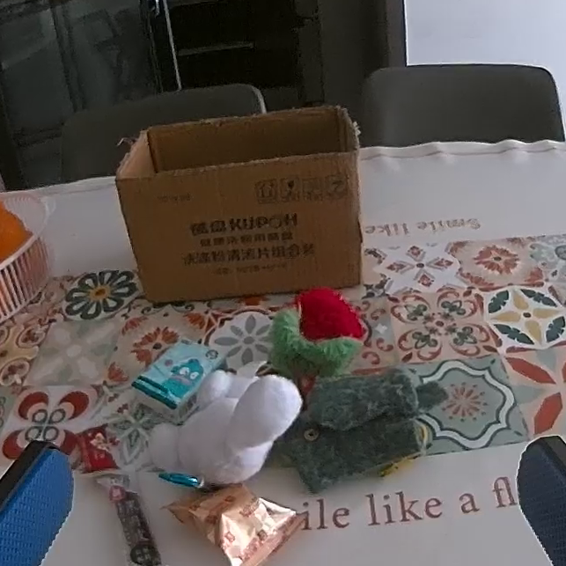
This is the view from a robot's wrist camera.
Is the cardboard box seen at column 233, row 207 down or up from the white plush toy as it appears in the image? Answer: Up.
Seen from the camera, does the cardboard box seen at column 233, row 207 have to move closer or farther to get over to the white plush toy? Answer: Closer.
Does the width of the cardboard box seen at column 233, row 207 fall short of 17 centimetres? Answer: Nope.
